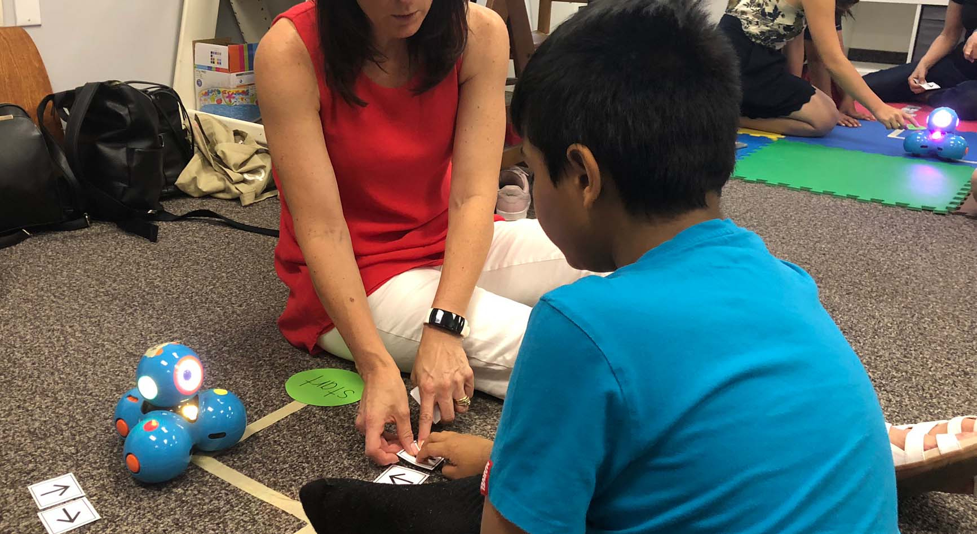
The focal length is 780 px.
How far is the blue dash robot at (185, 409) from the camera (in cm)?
96.8
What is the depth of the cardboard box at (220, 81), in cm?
242.8
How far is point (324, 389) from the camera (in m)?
1.204
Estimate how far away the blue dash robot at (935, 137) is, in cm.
270.5
